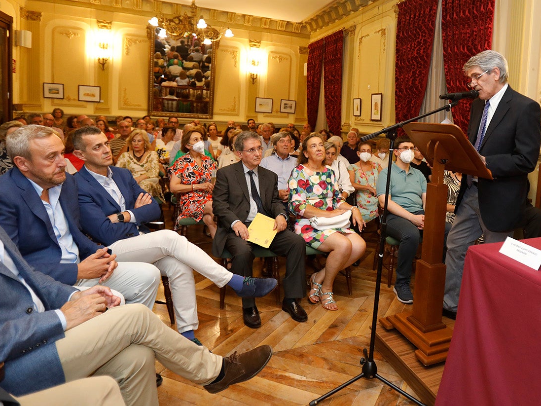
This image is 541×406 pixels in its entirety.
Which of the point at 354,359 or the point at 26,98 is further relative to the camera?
the point at 26,98

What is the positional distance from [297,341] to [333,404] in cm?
68

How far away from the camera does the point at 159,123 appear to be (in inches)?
367

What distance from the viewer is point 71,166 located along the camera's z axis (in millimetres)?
4054

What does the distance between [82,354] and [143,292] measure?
2.79ft

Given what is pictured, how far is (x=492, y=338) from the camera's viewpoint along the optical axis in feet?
5.55

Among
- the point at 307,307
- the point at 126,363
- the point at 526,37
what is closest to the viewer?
the point at 126,363

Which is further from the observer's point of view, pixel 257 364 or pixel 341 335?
pixel 341 335

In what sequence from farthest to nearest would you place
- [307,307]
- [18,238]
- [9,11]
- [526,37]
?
1. [9,11]
2. [526,37]
3. [307,307]
4. [18,238]

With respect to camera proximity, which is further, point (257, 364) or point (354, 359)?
point (354, 359)

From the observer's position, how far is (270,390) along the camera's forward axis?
7.48 ft

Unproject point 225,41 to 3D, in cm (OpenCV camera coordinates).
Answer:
(-110, -396, 1034)

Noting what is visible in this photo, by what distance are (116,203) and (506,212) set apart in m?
2.50

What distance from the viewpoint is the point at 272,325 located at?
10.0 ft

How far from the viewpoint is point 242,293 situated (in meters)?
2.68

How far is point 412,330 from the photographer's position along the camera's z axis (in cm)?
256

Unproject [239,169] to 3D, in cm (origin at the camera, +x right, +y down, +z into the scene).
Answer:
(-25, -28, 349)

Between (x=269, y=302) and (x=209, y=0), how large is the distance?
7.99 m

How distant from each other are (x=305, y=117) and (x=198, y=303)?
8.60 m

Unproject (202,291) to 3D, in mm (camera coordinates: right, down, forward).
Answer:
(-585, 767, 3638)

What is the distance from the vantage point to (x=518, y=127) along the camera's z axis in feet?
8.52

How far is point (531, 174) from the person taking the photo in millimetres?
4538

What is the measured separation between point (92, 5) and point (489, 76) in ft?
29.8
